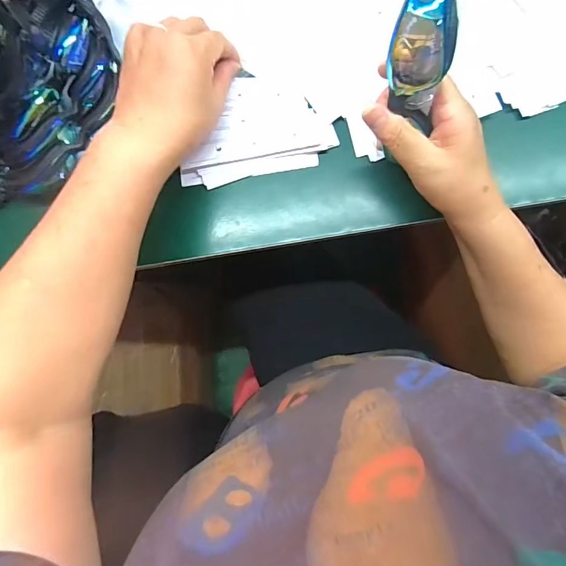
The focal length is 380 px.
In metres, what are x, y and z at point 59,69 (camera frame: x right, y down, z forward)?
(-0.208, -0.204, 0.370)

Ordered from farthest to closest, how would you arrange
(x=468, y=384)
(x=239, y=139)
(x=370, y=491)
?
(x=239, y=139) → (x=468, y=384) → (x=370, y=491)

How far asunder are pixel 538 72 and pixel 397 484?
37.6 cm

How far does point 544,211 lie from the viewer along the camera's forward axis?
2.608ft

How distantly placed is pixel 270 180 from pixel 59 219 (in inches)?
6.97

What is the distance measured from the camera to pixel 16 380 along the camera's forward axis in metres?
0.267

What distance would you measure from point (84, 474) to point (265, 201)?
25.2 centimetres

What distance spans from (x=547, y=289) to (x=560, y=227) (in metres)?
0.628

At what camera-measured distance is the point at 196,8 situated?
1.279 ft

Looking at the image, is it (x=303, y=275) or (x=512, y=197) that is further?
(x=303, y=275)

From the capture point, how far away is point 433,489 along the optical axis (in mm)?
206

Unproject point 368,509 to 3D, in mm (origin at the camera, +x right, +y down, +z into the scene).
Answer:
(48, 118, 215)

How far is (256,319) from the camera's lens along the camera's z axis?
2.041ft

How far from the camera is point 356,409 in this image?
0.274 m

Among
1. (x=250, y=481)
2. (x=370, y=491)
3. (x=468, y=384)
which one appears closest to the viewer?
(x=370, y=491)

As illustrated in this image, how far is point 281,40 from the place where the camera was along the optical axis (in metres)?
0.372

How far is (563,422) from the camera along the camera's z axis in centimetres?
19.7

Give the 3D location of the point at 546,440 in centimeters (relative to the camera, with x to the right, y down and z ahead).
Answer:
(13.7, 8.0, 19.4)

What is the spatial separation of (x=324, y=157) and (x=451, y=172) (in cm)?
13.8

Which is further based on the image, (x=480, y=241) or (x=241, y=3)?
(x=241, y=3)

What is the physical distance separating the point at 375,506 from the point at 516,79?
0.373 metres

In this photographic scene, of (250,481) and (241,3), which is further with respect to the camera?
(241,3)

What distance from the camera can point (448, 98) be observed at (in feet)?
0.825
